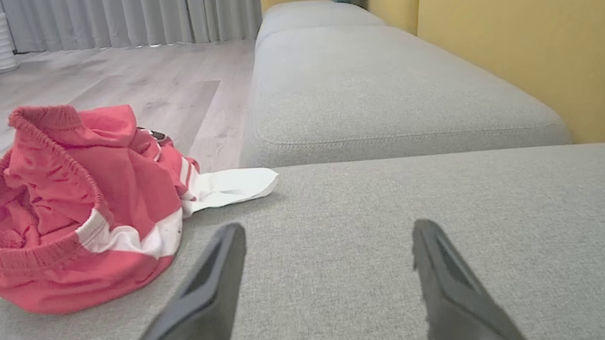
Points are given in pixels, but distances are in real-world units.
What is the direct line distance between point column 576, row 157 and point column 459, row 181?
The distance is about 15.5 cm.
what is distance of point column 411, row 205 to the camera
It's 37.4 cm away.
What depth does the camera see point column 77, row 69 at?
Around 298.2 cm.
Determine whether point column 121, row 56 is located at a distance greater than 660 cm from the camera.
No
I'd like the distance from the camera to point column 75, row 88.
248.2 cm from the camera.
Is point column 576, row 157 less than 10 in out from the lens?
No
